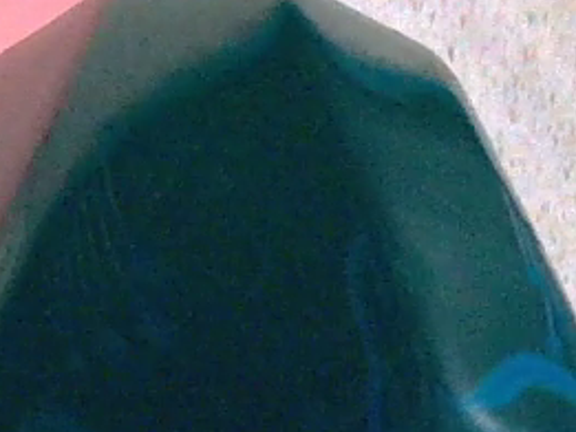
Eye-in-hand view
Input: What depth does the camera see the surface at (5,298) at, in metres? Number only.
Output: 0.063
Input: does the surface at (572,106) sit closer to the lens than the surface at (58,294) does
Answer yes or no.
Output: no
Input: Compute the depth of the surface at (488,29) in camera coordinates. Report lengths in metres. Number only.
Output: 0.397
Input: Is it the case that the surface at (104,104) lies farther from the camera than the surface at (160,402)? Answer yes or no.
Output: yes
